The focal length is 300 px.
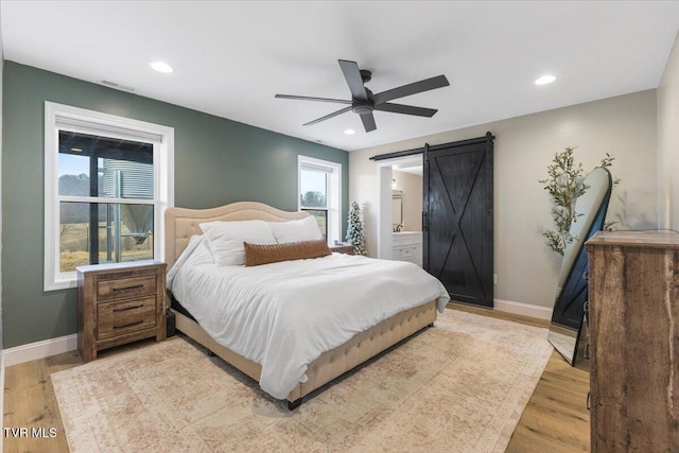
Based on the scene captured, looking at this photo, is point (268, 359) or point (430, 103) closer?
point (268, 359)

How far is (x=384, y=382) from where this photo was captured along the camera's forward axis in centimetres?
224

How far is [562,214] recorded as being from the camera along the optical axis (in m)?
3.55

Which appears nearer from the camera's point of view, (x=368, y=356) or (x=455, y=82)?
(x=368, y=356)

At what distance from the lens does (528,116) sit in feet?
12.5

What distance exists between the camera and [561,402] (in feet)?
6.65

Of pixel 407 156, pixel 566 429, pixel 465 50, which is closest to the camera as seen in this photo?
pixel 566 429

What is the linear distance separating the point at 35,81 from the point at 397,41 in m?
3.13

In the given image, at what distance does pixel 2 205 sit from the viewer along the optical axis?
8.14ft

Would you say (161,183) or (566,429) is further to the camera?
(161,183)

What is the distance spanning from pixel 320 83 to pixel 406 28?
1.07m

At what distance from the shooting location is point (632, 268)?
119 cm

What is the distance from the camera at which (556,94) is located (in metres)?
3.23

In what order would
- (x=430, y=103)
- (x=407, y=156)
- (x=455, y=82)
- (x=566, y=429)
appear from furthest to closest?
1. (x=407, y=156)
2. (x=430, y=103)
3. (x=455, y=82)
4. (x=566, y=429)

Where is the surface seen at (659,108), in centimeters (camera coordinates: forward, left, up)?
(293, -311, 114)

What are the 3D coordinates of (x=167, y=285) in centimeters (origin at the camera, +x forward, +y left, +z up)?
(324, 185, -64)

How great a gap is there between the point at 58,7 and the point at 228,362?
2.66 m

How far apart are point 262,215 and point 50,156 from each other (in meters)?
2.23

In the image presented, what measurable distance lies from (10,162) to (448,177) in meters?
4.80

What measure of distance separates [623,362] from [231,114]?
13.6 ft

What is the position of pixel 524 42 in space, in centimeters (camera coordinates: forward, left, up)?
(226, -139, 138)

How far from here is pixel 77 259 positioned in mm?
3018

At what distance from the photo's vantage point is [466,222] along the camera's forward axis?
4340 millimetres
